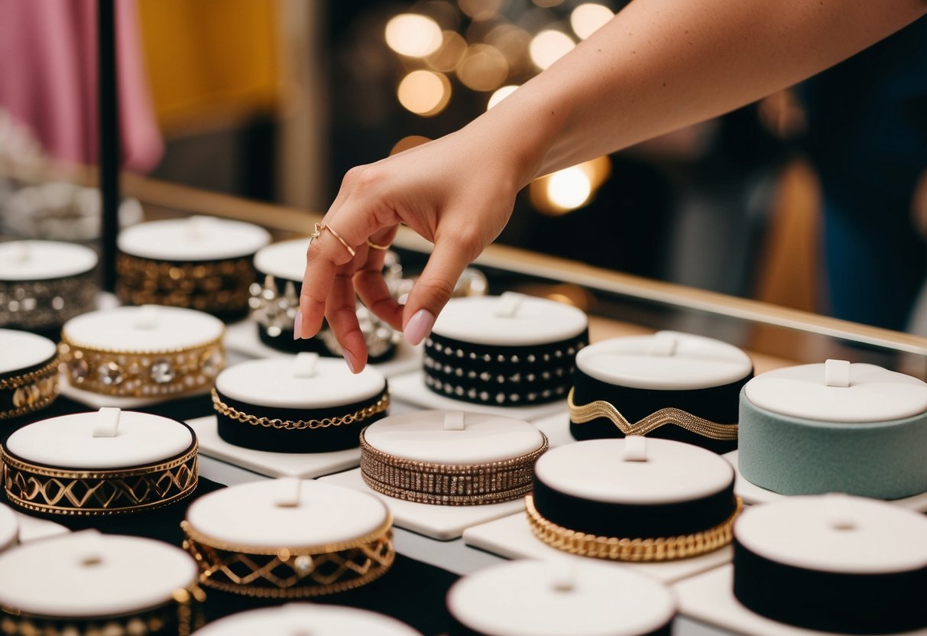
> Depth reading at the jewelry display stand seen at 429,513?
Around 80.4 centimetres
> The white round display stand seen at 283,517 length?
Around 8.0 centimetres
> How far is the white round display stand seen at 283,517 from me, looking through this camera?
Around 73.3 centimetres
